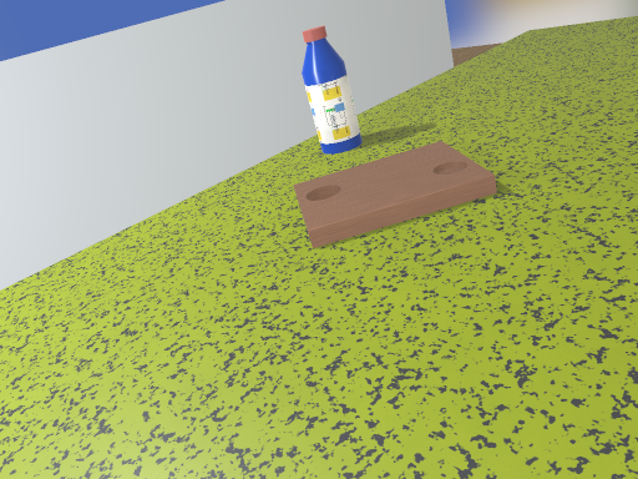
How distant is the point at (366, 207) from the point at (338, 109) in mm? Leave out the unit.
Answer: 253
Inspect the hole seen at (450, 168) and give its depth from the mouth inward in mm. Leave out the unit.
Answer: 5
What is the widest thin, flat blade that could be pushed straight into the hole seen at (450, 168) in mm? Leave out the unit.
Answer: 33
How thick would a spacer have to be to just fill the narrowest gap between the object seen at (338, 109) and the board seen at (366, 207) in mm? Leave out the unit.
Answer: 127
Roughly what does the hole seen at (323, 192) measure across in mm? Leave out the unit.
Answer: 37
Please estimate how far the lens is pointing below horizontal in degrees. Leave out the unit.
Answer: 25
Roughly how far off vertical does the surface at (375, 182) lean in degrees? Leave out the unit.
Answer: 90
